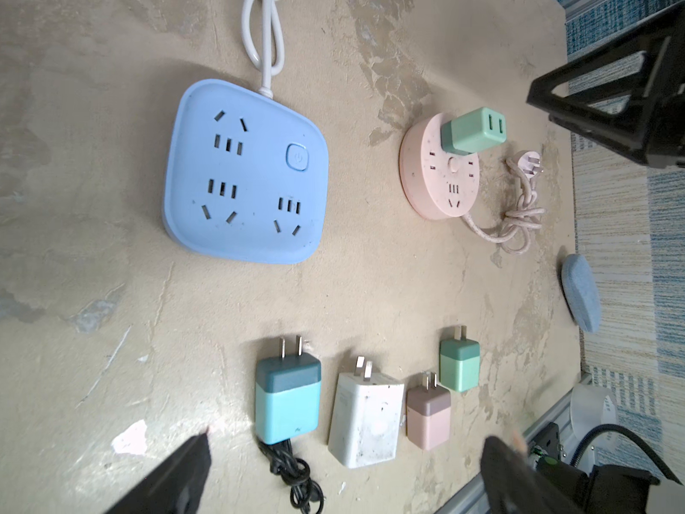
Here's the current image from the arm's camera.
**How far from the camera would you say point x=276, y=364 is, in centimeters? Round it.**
20 centimeters

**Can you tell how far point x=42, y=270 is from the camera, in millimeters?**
145 millimeters

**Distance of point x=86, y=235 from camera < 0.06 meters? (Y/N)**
N

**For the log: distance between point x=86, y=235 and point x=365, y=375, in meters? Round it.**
0.20 meters

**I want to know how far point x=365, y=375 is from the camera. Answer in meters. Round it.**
0.24 meters

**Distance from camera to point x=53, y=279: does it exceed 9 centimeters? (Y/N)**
Y

